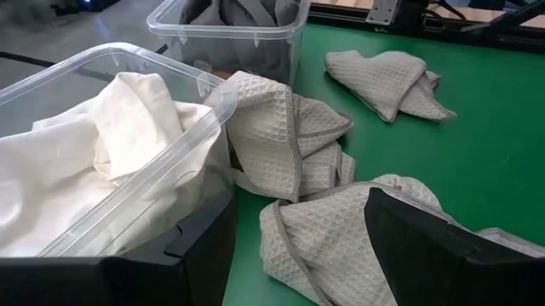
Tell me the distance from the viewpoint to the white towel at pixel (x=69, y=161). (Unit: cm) The white towel at pixel (x=69, y=161) sits about 24cm away.
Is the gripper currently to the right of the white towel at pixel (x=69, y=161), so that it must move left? yep
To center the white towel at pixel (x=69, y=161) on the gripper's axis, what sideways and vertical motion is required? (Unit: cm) Aligning the claw with the white towel at pixel (x=69, y=161) in the gripper frame takes 19cm left and 3cm down.
